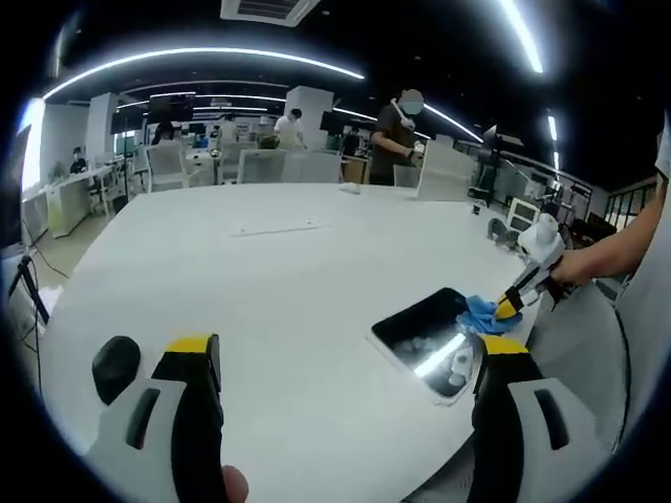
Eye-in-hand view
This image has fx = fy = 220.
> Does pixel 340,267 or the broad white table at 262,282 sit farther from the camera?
pixel 340,267
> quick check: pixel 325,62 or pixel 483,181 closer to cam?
pixel 483,181
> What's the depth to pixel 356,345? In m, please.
0.29 m
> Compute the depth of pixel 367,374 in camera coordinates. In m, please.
0.25 m
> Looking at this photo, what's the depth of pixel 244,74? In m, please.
3.93 m
